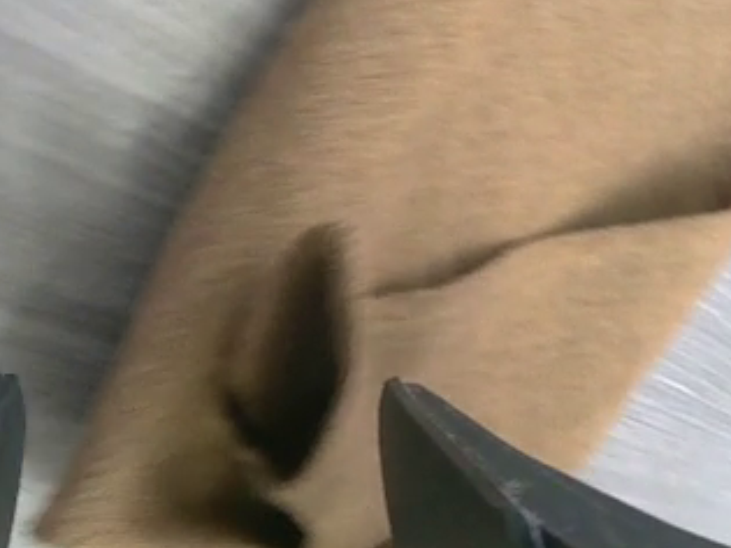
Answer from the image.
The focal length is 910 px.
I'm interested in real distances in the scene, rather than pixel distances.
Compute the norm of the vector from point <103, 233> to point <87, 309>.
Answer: about 1.7cm
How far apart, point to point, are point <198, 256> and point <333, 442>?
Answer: about 5.9cm
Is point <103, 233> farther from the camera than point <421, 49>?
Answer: nope
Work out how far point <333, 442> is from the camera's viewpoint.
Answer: about 22.4cm
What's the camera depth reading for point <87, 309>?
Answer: about 19.3cm
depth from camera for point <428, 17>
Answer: about 23.3cm
